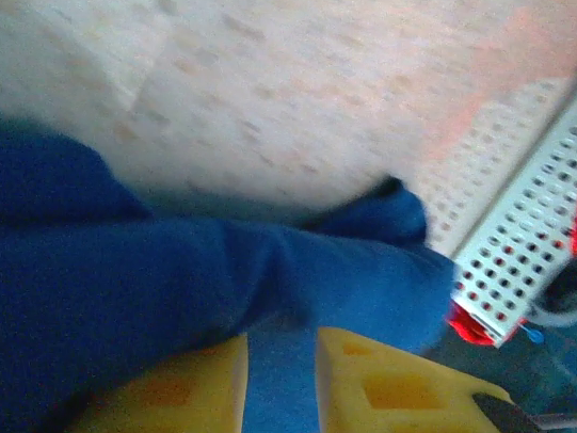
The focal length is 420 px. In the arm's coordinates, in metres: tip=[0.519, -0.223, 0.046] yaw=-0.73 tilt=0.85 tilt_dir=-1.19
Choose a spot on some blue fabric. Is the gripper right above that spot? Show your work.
Blue fabric: pixel (67, 290)
Where the gripper would land: (263, 330)
Offset right in the picture ≈ -0.027 m
Offset up in the picture ≈ 0.041 m
Picture right, in the arm's axes = (cos(yaw), sin(yaw)) = (cos(-0.73), sin(-0.73)) = (0.745, -0.667)
Picture up, in the arm's axes = (-sin(yaw), cos(yaw)) = (0.667, 0.745)
Move = offset right × picture right + offset up × picture up = -0.027 × (0.745, -0.667) + 0.041 × (0.667, 0.745) = (0.007, 0.049) m
Goal = tip + move = (0.519, -0.223) + (0.007, 0.049) = (0.526, -0.174) m
Length of the move = √(0.007² + 0.049²) = 0.049 m
Lined up (within 0.02 m)? 0.049 ≥ 0.02, so no
